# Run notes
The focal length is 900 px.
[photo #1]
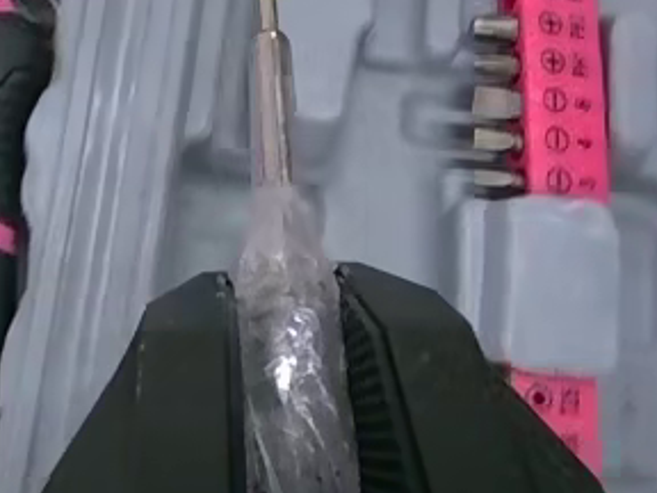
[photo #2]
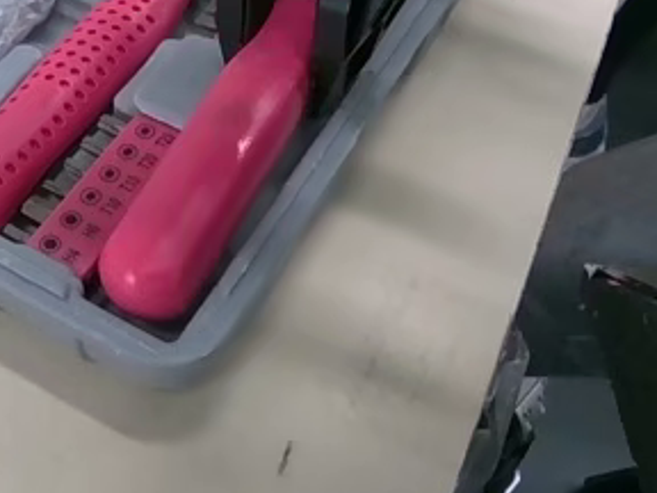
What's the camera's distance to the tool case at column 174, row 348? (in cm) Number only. 18
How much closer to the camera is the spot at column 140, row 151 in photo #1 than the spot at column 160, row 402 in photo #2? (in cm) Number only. 3
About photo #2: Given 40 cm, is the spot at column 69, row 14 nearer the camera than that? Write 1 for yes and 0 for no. 1
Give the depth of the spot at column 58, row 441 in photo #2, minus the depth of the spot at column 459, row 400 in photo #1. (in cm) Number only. 10
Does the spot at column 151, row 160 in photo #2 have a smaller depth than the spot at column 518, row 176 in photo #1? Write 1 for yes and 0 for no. 0
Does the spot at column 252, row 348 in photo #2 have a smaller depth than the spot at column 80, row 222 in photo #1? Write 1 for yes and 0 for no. 0
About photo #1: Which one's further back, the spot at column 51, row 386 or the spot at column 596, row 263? spot at column 596, row 263
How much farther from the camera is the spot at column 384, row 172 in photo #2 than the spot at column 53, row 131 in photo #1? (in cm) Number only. 7
